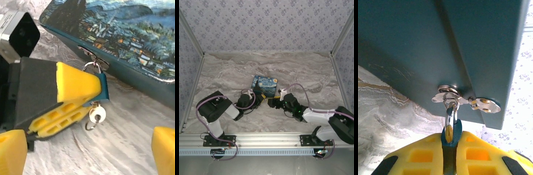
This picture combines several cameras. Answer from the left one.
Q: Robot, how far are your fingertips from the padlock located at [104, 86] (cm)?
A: The gap is 6.9 centimetres.
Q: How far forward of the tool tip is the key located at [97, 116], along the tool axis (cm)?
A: Roughly 4.9 centimetres.
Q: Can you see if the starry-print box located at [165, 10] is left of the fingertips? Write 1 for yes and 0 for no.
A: 0
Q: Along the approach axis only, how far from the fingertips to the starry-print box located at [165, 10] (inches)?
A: 2.5 inches.
